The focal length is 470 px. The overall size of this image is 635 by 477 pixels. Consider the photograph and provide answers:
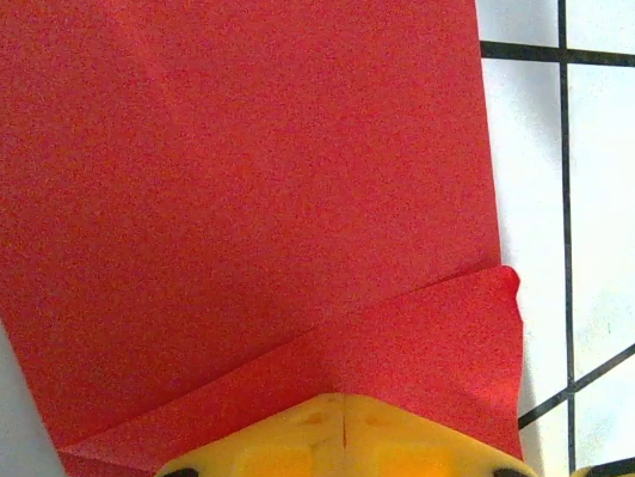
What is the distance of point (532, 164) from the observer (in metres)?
0.125

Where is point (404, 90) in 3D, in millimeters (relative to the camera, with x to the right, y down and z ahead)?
(18, -30, 97)

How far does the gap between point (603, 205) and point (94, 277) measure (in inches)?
5.79

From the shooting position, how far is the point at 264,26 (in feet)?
0.265

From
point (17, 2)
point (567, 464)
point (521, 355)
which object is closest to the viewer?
point (17, 2)

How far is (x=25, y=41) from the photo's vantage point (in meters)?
0.063

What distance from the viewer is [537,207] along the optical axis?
12.7 cm

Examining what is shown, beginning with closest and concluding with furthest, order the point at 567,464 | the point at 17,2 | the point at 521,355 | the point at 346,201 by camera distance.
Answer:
the point at 17,2 → the point at 346,201 → the point at 521,355 → the point at 567,464

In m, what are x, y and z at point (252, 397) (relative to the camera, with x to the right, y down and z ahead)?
(-0.011, 0.028, 0.083)

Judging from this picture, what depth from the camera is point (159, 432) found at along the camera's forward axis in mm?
75

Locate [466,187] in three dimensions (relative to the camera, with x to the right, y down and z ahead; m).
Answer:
(0.035, -0.012, 0.109)

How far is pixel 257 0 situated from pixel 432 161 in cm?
4.8

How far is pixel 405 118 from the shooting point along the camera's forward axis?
0.097 m

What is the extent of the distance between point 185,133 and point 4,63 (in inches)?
0.95

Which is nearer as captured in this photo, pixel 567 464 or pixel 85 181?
pixel 85 181

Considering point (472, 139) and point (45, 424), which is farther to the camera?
point (472, 139)

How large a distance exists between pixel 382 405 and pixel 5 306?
0.200 ft

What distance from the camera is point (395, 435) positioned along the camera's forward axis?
0.240ft

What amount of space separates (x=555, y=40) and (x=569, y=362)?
0.095m

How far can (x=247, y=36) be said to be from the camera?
0.079 m

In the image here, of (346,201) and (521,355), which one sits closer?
(346,201)

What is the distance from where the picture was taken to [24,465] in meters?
0.066

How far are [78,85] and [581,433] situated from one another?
0.169m
